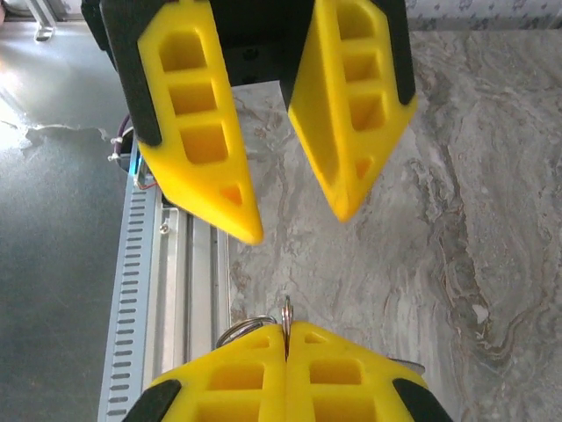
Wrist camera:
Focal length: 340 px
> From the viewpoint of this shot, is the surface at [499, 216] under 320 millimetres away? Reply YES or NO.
NO
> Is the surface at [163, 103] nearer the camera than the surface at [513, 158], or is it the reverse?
The surface at [163, 103]
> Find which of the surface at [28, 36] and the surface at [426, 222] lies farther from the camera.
The surface at [28, 36]
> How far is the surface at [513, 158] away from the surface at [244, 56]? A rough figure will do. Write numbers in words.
Five hundred twenty-seven millimetres
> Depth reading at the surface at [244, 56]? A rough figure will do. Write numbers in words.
One hundred thirty-four millimetres
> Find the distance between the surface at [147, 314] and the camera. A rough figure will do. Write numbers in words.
Three hundred eighty millimetres
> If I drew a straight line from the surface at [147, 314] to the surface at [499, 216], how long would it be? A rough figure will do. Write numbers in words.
Four hundred sixty-six millimetres
